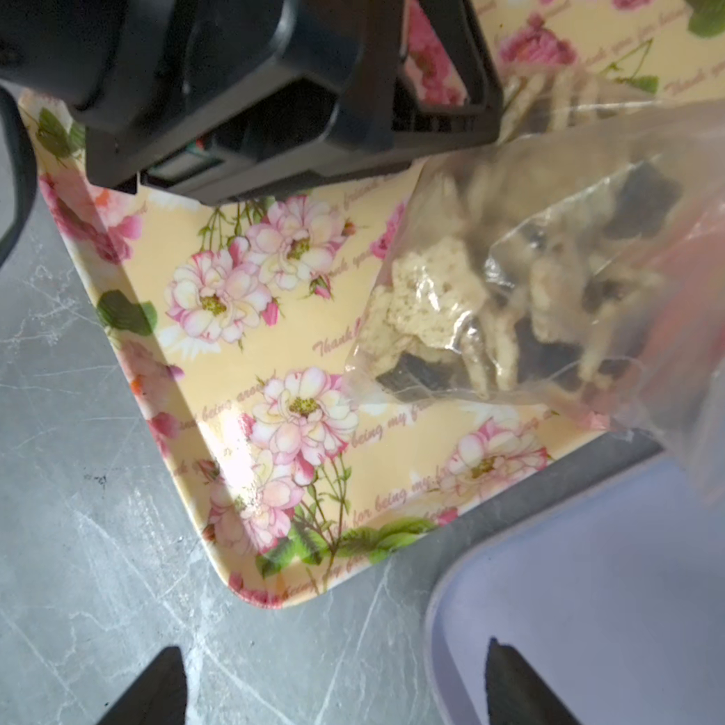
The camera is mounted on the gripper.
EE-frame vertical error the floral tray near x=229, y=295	up 4.3 centimetres
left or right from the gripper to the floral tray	left
